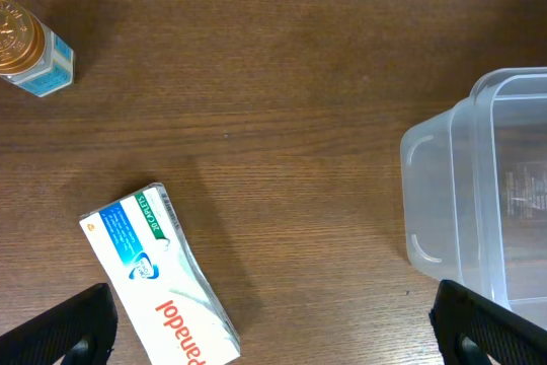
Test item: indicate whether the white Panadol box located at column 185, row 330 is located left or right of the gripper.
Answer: Left
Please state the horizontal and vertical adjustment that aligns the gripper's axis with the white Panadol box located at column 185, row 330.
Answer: Left by 5.5 cm and down by 9.4 cm
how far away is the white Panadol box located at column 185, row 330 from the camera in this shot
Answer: About 19.7 cm
